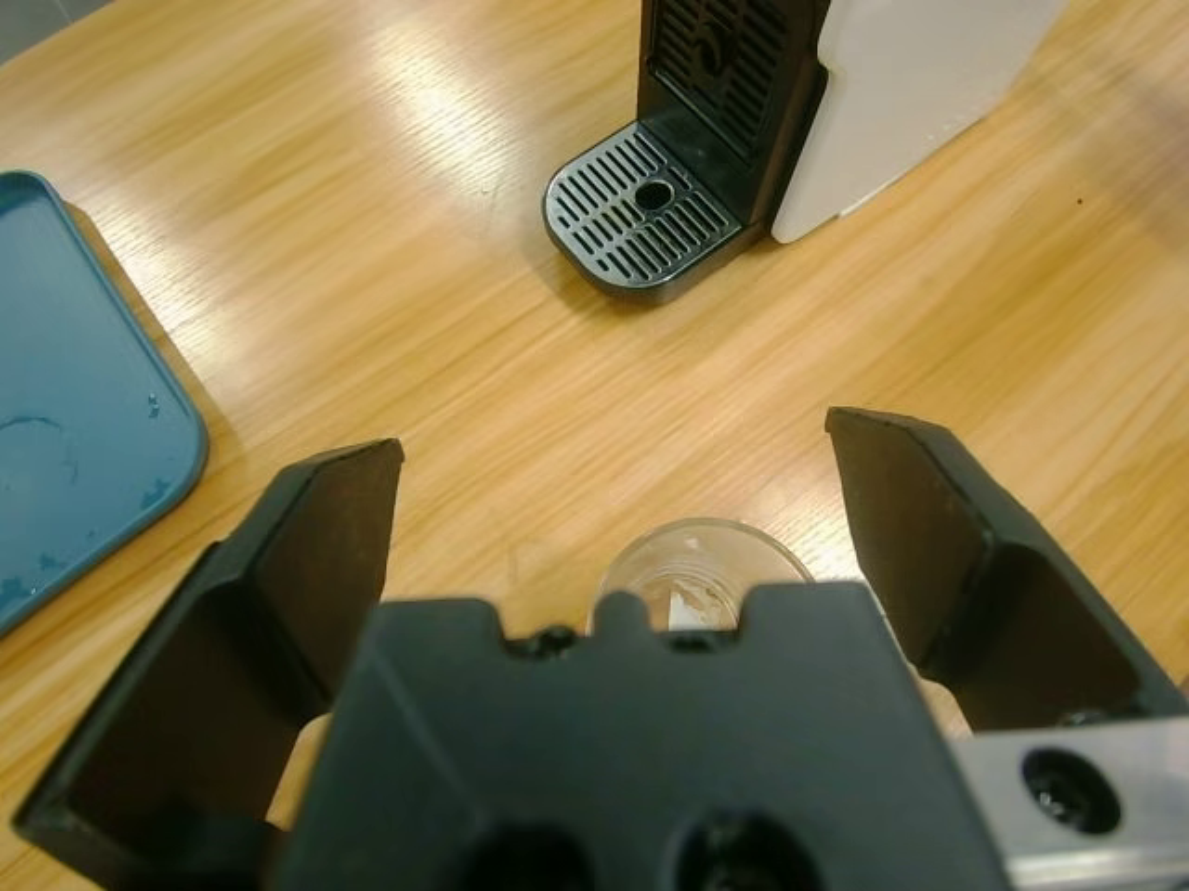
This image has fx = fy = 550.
Suppose the white coffee machine located at column 783, row 110 and a cup placed at the exact middle of the image trade positions. Which way does the white coffee machine located at column 783, row 110 travel, left or right?
=> Left
Suppose someone pokes the white coffee machine located at column 783, row 110 so it slides left in the picture; does it go away from the centre or toward the centre of the frame?
=> Toward the centre
